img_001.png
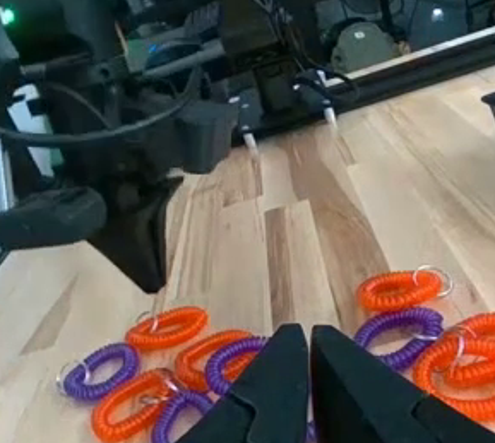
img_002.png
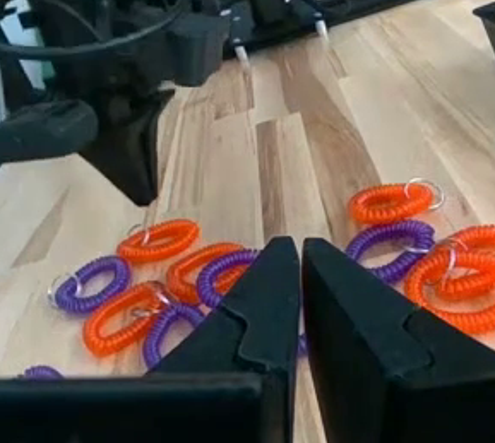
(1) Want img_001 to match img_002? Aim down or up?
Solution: down
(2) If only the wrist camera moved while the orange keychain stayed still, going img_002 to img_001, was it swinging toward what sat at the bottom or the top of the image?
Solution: the top
